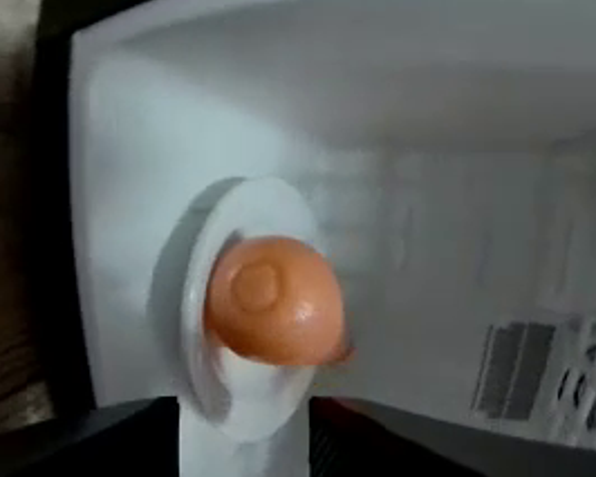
**Question:** How much distance separates the camera from the spot at (97, 10)?
**Answer:** Approximately 7.6 centimetres.

**Question:** How much distance separates the camera from the spot at (494, 265)?
**Answer:** Approximately 22.0 centimetres.

**Question:** How much distance separates the camera from the spot at (379, 384)?
**Answer:** Approximately 25.4 centimetres.

**Question:** How much distance separates the camera from the spot at (12, 269)?
**Answer:** Approximately 9.5 centimetres.

**Question:** How much distance separates the camera from the spot at (561, 234)?
**Answer:** Approximately 20.2 centimetres.

**Question:** How much distance separates the camera from the spot at (366, 247)?
**Answer:** Approximately 24.8 centimetres.

**Question:** Tell me the distance between the spot at (561, 234) and the spot at (494, 265).
**Answer:** Approximately 5.0 centimetres.

**Question:** Quick one: depth of the spot at (32, 395)?
**Answer:** Approximately 10.1 centimetres.

